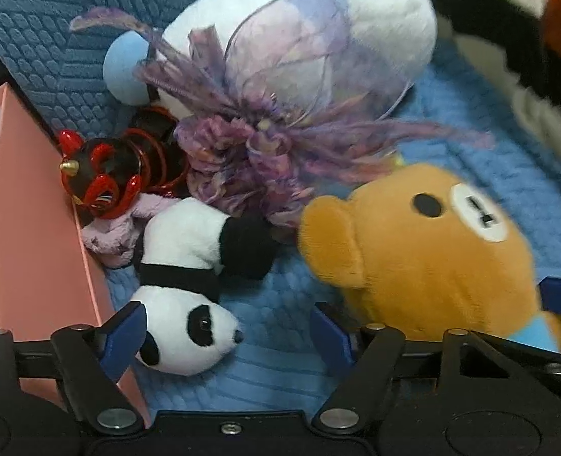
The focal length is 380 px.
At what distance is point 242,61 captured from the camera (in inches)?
8.34

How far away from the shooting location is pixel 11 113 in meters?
0.225

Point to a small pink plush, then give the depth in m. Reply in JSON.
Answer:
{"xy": [119, 231], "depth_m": 0.255}

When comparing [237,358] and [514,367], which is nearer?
[514,367]

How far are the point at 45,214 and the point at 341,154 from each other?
195 millimetres

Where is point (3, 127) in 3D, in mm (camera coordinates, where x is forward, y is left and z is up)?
(203, 189, 72)

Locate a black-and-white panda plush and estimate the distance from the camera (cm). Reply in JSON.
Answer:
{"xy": [189, 303], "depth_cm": 20.4}

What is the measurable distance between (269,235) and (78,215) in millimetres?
153

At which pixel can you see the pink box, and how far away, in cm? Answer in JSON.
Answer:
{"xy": [44, 221], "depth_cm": 21.3}

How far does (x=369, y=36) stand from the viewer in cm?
22.9

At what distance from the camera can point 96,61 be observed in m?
0.268

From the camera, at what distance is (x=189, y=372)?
8.09 inches

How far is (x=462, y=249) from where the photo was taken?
146 mm

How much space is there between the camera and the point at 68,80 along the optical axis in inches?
10.39

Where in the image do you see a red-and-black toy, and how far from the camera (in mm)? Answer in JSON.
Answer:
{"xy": [109, 171], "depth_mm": 240}

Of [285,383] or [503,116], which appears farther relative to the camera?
[503,116]

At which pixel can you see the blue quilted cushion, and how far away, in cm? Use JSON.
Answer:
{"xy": [512, 181], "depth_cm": 26.4}

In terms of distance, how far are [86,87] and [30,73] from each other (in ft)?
0.174

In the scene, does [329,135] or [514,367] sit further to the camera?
[329,135]

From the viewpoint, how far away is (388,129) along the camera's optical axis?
0.701 ft

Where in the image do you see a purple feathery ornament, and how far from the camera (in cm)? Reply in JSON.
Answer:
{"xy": [258, 140], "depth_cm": 21.5}

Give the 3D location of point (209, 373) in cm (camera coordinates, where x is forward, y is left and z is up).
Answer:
(23.0, 4.4, -9.5)

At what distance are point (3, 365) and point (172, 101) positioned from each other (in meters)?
0.233
